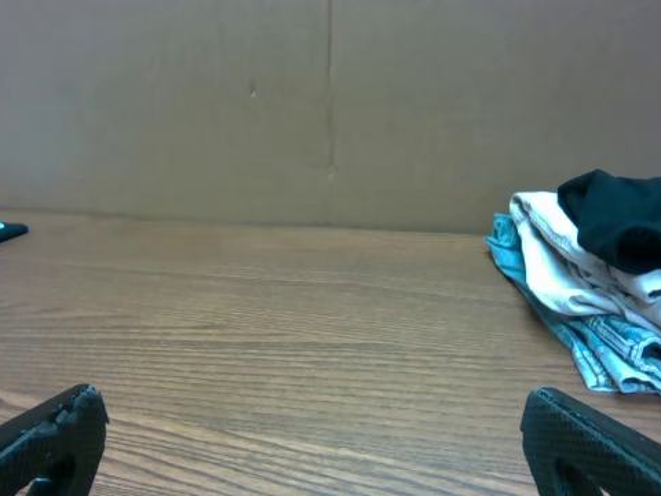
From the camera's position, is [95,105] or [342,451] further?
[95,105]

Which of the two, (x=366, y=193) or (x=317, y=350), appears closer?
(x=317, y=350)

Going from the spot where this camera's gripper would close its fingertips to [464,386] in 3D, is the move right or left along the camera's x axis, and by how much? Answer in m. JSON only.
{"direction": "right", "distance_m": 0.110}

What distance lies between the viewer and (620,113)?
0.52 meters

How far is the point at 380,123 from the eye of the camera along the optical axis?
570 millimetres

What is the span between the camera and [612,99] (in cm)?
51.4

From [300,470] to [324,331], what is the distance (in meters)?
0.15

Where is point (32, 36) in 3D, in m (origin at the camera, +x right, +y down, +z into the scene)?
(-0.411, -0.291, 0.592)

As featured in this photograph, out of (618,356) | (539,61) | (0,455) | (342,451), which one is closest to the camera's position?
(0,455)

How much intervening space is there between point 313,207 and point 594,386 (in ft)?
1.34

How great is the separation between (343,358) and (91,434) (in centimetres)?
31.4

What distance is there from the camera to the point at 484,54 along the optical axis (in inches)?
20.16

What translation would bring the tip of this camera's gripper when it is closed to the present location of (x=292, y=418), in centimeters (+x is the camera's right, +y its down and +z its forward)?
(-2.4, 9.2, 23.7)

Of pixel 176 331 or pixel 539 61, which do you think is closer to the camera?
pixel 176 331

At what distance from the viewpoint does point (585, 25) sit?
48.2cm

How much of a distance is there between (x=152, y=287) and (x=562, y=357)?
0.43 metres

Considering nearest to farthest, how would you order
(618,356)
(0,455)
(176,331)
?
(0,455)
(618,356)
(176,331)

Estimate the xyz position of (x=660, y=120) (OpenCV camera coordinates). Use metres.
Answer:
(0.375, -0.145, 0.517)

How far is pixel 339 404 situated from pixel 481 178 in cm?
37.1

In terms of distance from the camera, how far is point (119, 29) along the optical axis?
56.6 centimetres

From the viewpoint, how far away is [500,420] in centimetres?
32.6

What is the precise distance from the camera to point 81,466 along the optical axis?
85 mm

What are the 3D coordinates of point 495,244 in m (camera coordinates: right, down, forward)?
(0.194, -0.004, 0.536)

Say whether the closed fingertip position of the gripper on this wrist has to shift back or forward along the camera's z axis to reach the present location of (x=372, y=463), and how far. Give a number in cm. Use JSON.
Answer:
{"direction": "forward", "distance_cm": 20.1}

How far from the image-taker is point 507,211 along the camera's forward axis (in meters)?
0.60

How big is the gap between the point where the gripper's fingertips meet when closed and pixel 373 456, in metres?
0.23

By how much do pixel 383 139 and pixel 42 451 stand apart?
1.802 ft
